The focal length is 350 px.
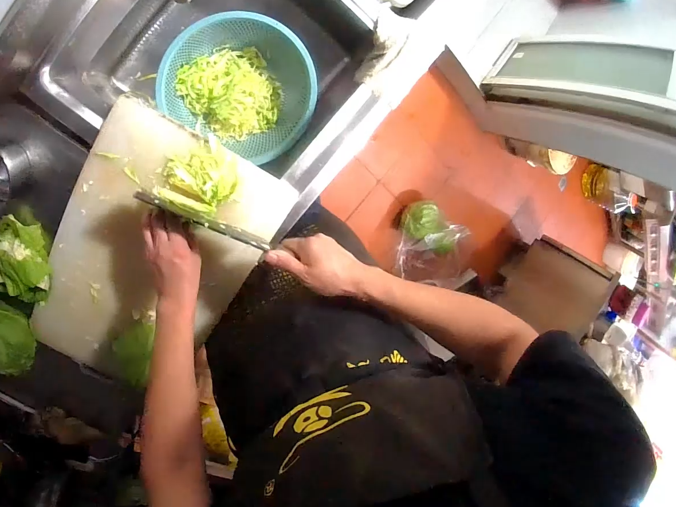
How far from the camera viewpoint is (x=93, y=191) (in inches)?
17.36

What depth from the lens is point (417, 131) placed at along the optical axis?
1.44m

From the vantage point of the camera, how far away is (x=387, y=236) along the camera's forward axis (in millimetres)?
1527

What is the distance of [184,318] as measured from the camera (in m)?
0.43

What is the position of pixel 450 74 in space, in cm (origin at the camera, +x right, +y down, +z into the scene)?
(50.3, -72.6, 128.9)

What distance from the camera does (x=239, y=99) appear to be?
2.028ft

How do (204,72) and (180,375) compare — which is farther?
(204,72)

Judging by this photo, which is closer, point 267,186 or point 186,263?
point 186,263

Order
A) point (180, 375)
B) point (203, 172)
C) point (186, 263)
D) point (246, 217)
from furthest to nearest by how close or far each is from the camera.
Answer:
point (246, 217)
point (203, 172)
point (186, 263)
point (180, 375)

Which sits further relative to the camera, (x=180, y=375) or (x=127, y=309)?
(x=127, y=309)

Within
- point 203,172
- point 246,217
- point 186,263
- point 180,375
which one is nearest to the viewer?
point 180,375

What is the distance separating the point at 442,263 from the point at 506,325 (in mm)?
1217

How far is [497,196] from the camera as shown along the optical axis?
1.78 m

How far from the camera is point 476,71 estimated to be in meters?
1.23

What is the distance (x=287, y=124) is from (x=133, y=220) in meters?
0.35

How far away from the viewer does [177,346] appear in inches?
16.24

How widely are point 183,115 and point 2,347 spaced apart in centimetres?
56.6

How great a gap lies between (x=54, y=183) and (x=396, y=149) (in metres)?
1.24

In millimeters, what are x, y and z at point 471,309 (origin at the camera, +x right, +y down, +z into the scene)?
(163, 68, 402)

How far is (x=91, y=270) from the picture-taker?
480mm

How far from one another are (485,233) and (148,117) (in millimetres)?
1605

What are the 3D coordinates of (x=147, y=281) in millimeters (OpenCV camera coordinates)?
(-322, 51, 535)

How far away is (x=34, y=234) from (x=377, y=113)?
633 millimetres
